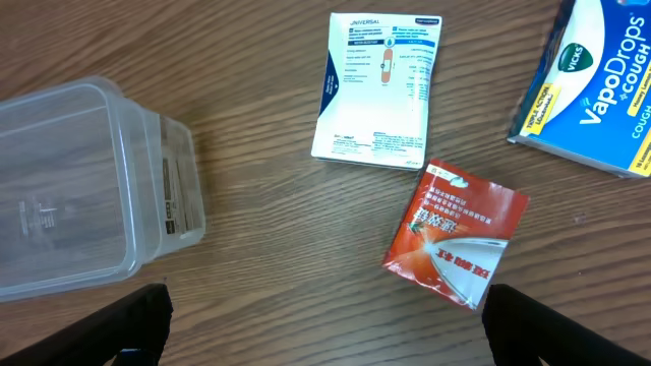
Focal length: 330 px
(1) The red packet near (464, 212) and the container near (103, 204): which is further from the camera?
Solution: container
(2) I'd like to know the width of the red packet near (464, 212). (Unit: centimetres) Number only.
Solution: 6.8
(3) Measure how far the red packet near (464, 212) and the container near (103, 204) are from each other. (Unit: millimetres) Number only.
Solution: 332
